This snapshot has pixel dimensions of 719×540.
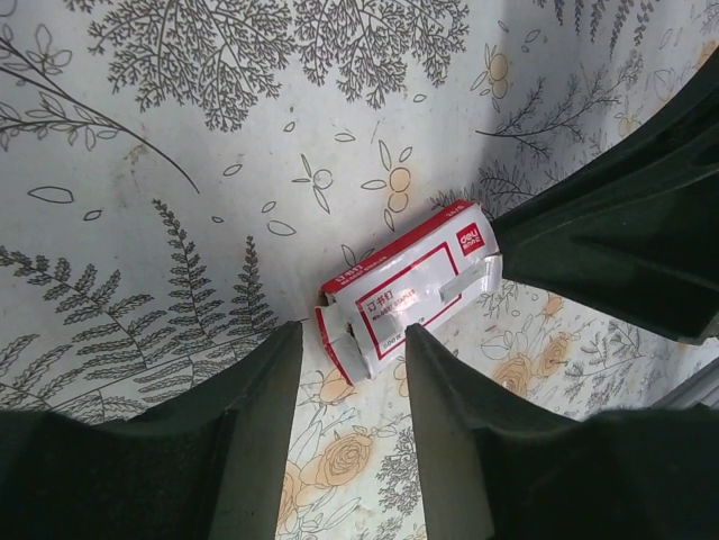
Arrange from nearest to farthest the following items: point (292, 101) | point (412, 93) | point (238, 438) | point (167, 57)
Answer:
point (238, 438) < point (167, 57) < point (292, 101) < point (412, 93)

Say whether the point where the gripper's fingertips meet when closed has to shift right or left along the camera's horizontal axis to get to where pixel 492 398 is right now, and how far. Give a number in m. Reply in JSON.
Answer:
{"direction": "right", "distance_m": 0.029}

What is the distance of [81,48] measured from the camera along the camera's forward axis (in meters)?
0.097

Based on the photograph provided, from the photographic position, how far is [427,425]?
100 mm

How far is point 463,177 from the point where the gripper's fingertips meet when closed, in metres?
0.077

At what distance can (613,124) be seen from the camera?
22.3cm

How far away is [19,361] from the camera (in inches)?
4.27

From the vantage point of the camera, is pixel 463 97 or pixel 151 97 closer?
pixel 151 97

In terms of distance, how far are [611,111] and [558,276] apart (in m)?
0.109

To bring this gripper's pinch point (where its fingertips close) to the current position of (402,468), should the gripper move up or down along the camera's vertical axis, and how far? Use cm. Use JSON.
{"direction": "down", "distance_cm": 7.5}

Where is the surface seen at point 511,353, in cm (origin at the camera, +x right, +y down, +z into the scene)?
(8.1, 4.2, 23.5)

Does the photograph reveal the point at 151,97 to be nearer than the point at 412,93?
Yes

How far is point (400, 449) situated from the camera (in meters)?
0.206

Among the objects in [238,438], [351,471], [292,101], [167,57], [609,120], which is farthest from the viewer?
[609,120]

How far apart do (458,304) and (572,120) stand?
0.110m

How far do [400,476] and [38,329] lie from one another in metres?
0.167

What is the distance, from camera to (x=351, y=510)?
199mm

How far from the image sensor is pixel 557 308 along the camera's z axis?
24.8 centimetres

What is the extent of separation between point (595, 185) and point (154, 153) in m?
0.147

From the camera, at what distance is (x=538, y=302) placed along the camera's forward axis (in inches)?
9.21

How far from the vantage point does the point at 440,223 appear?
0.160m

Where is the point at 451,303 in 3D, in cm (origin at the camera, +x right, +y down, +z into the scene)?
(3.3, 1.0, 16.5)

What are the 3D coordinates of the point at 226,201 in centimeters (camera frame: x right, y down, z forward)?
(-3.9, -2.1, 12.5)

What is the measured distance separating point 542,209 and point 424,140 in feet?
0.176

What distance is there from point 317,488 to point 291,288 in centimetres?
9.3

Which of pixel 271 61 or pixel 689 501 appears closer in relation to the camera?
pixel 689 501

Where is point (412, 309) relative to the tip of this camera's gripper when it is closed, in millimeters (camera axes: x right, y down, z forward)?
(22, -6, 7)
